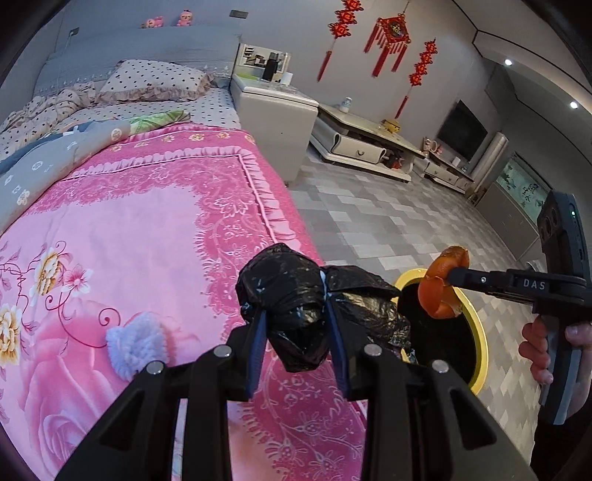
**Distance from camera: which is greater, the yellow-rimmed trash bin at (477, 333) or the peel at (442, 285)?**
The yellow-rimmed trash bin is the more distant one.

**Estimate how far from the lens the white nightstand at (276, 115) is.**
Roughly 1.062 meters.

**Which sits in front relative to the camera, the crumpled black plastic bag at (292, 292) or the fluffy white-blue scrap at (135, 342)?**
That would be the crumpled black plastic bag.

